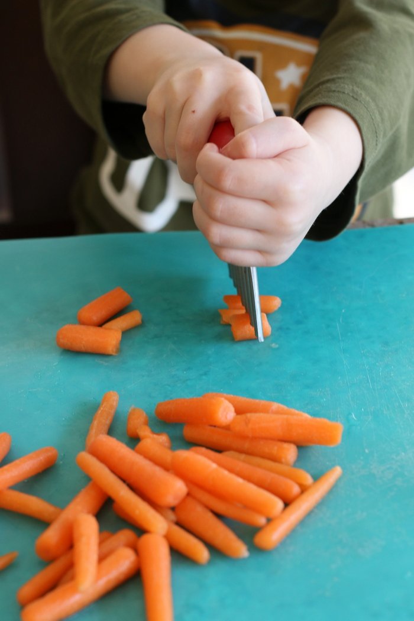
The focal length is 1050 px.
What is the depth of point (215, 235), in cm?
54.9
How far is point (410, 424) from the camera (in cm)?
52.4
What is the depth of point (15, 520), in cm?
48.6
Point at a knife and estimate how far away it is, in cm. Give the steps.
Position in the image: (238, 271)
Opposite edges: (217, 122), (261, 342)
Apparent span = √((261 - 217)² + (342 - 122)²) = 224 px
True span ≈ 12.4 cm
Depth = focal length · true span / apparent span = 1050 · 12.4 / 224 = 58.1 cm
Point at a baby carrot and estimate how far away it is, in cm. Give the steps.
Position in the image: (240, 443)
Opposite edges: (183, 431), (296, 456)
Apparent span = √((296 - 183)² + (456 - 431)²) = 116 px
True span ≈ 5.6 cm
Depth = focal length · true span / apparent span = 1050 · 5.6 / 116 = 50.7 cm
